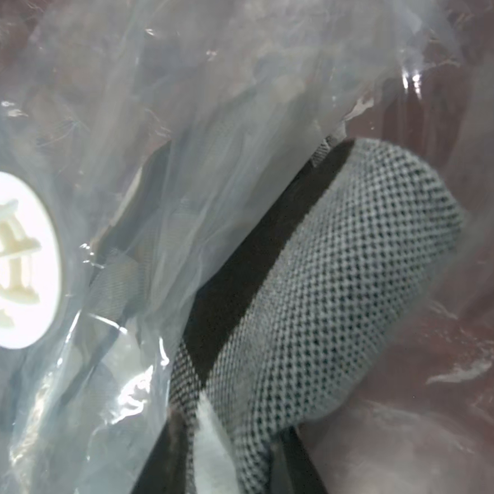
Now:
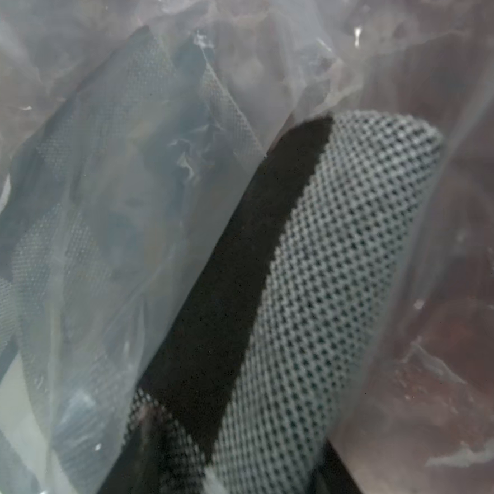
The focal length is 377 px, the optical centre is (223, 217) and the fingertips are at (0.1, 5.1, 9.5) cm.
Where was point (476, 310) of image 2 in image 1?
[468, 265]
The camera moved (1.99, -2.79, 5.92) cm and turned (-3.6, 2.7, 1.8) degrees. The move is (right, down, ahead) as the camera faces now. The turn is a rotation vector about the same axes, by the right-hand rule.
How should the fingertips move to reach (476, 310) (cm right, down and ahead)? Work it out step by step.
Same point in image 1: (468, 265)
Lens distortion: small
Without the rotation = (468, 265) rotated by (3.6, -2.7, -1.8) degrees = (443, 233)
Disparity in y = 233 - 310 = -77 px
Pixels from centre = 233 - 217 = 16 px
Depth = (focal length * move down - pixels from centre * move ahead) / disparity = (377 * (-2.79) - 16 * 5.92) / (-77) = (-1051.83 - 94.72) / (-77) = -1146.55 / (-77) = 14.9 cm
Right of the camera ~ 10.0 cm
Down from the camera ~ 3.4 cm
Offset = (right, down, depth) - fingertips = (10.0, 3.4, 14.9) - (0.1, 5.1, 9.5) = (9.9, -1.7, 5.4) cm
Is that point where the fingertips would close? no
